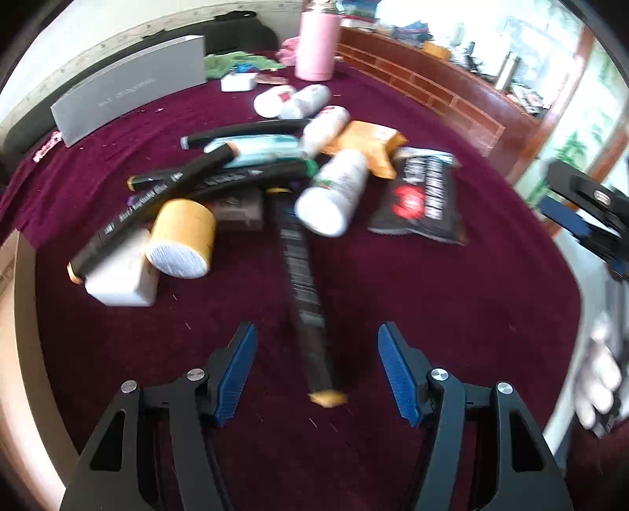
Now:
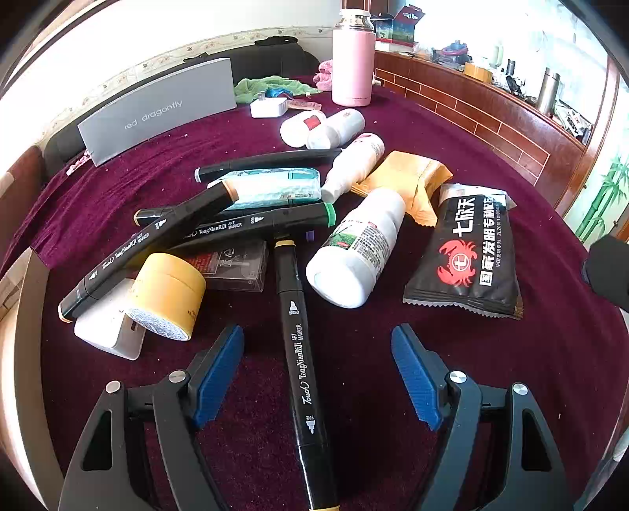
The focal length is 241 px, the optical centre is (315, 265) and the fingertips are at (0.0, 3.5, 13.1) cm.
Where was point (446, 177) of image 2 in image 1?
[400, 142]
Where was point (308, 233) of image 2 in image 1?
[291, 183]
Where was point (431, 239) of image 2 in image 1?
[388, 186]
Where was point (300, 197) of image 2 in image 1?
[286, 156]
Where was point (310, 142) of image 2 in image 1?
[282, 113]
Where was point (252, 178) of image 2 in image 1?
[244, 141]
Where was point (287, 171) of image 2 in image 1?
[271, 136]
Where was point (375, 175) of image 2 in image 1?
[341, 140]
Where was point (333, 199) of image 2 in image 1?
[309, 157]
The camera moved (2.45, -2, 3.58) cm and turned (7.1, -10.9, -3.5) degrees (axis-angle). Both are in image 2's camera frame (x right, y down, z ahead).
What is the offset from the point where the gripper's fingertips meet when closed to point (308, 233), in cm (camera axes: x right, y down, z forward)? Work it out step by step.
In image 1: (291, 183)
Lens distortion: small
Without the rotation = (291, 183) rotated by (-7.1, 10.9, 3.5) degrees = (341, 215)
Shift in x = 341 − 308 = 33 px
Pixels from centre = 341 − 315 = 26 px
Depth = (focal length × move right − pixels from centre × move ahead) ÷ shift = (241 × 2.45 − 26 × 3.58) ÷ 33 = (590.45 − 93.08) ÷ 33 = 497.37 ÷ 33 = 15.1 cm
Right of the camera = (x − centre x) × depth ÷ focal length = (308 − 315) × 15.1 ÷ 241 = -0.4 cm
Down from the camera = (y − centre y) × depth ÷ focal length = (233 − 265) × 15.1 ÷ 241 = -2.0 cm
Offset = (right, down, depth) − fingertips = (-0.4, -2.0, 15.1) − (0.0, 3.5, 13.1) = (-0.4, -5.5, 2.0) cm
Between the fingers? no
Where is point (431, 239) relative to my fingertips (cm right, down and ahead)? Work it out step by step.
In image 1: (388, 186)
Lens distortion: too large to triangulate
Estimated depth ≈ 14.1 cm
Right of the camera ≈ 7.4 cm
Down from the camera ≈ -1.7 cm
Offset = (right, down, depth) − fingertips = (7.4, -1.7, 14.1) − (0.0, 3.5, 13.1) = (7.4, -5.2, 1.0) cm
Between the fingers? no
